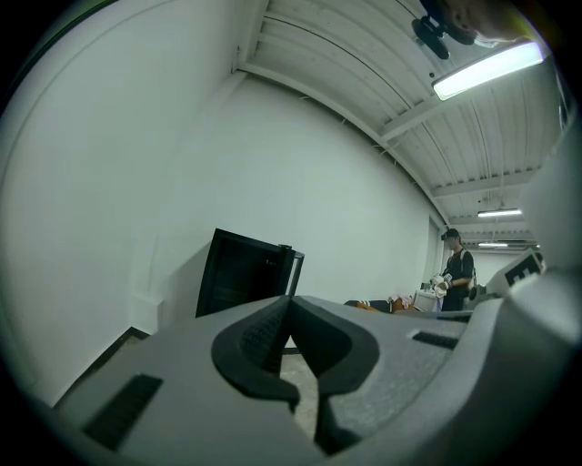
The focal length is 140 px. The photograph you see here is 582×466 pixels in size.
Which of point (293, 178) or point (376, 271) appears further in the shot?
point (376, 271)

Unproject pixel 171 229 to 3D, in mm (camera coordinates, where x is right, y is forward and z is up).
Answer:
(-845, 792, 13)

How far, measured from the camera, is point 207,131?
879mm

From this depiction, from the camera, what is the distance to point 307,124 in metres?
1.248

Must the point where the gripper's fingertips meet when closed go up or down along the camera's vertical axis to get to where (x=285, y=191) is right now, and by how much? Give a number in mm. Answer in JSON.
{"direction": "up", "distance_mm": 386}

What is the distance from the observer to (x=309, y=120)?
1261 millimetres

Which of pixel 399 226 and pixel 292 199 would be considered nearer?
pixel 292 199

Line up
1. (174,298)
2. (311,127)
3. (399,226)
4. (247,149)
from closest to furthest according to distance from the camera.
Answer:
(174,298) → (247,149) → (311,127) → (399,226)

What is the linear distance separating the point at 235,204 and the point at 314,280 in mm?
911

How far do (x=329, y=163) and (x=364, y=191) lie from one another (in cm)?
53.8

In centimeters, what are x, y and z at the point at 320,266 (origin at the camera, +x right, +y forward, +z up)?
(26.6, 119.4, -31.1)

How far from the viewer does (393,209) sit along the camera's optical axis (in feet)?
5.487

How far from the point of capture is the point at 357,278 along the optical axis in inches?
53.27

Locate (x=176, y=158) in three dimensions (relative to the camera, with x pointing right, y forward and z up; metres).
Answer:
(-0.864, 0.791, 0.553)

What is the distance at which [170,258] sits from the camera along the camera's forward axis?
78.4cm

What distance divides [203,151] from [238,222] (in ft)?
2.099

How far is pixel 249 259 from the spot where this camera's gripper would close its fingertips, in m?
0.882

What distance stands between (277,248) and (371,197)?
1414 millimetres

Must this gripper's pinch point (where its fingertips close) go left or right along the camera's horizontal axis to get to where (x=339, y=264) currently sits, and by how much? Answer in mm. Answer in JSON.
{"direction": "right", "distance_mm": 466}

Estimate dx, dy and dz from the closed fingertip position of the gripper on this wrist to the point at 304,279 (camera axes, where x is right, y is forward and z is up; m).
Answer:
(0.105, 1.020, -0.359)

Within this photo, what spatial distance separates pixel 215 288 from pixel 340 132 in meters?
2.034

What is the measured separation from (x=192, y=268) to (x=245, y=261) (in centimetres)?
40.2

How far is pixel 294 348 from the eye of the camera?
3.532 ft

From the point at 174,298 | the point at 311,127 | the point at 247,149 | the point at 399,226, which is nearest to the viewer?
the point at 174,298

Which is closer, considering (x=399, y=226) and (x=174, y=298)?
(x=174, y=298)

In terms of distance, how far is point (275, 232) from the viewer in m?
1.071

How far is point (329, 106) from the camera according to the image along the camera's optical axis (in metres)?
1.274
